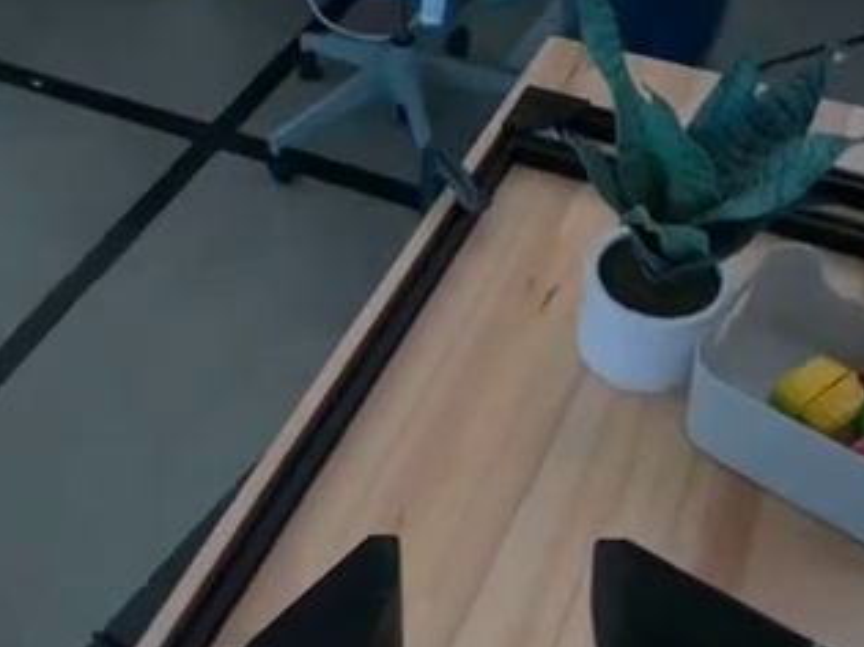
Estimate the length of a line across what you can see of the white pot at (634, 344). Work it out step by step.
Physical span: about 8.2 cm
Opposite edges: (585, 289), (693, 350)
Span in pixels = sqrt((693 - 585)^2 + (350 - 289)^2) = 124 px
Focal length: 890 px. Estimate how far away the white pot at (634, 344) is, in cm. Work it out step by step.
Distance = focal length * physical span / span in pixels = 890 * 8.2 / 124 = 58.9 cm
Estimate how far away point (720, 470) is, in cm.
59.1
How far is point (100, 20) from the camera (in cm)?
257.5
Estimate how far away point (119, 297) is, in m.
1.939
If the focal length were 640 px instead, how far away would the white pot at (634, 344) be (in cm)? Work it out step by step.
Distance = focal length * physical span / span in pixels = 640 * 8.2 / 124 = 42.3 cm
